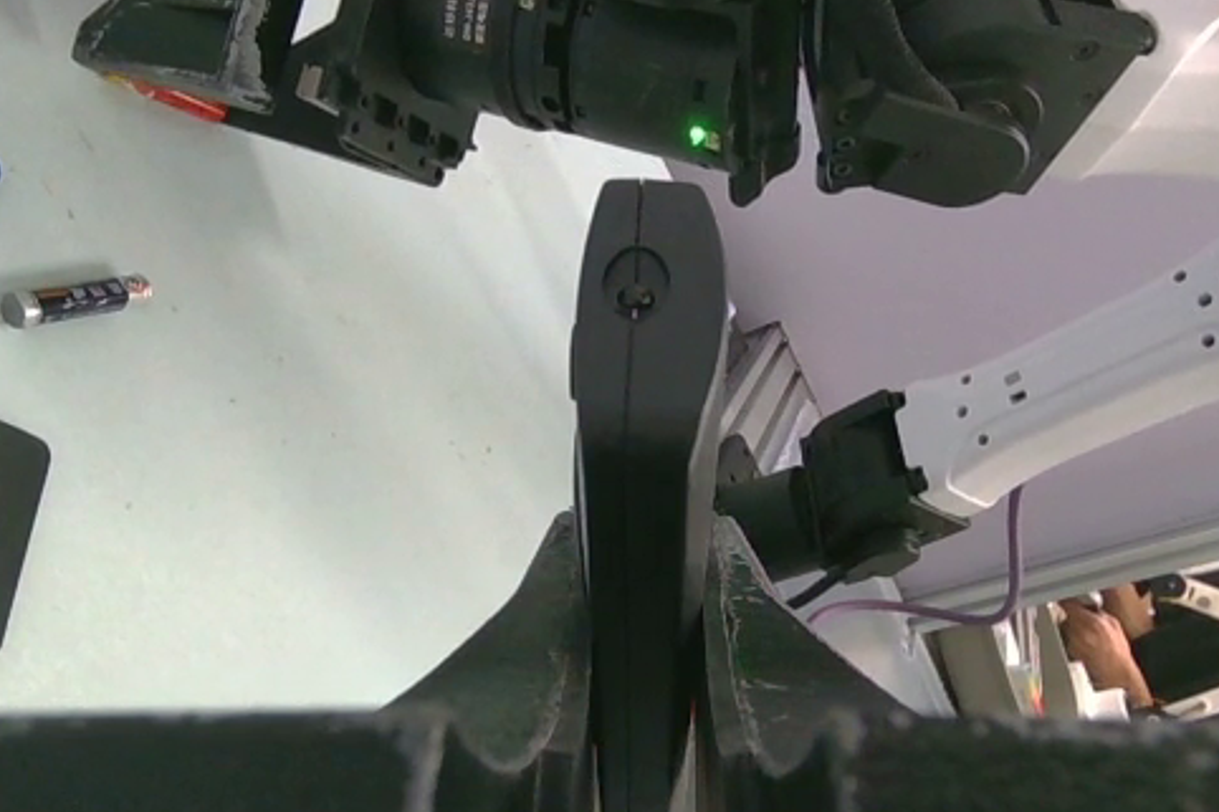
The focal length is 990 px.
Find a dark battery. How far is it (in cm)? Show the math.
Location: (44, 307)
Edge pixels: (1, 313), (151, 290)
Size in pixels = √((151 − 1)² + (313 − 290)²) = 152 px
Physical size ≈ 4.2 cm
Depth = focal length × physical size / size in pixels = 990 × 4.2 / 152 = 27.4 cm
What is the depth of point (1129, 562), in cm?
83.6
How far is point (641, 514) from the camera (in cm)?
8.0
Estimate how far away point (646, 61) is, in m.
0.262
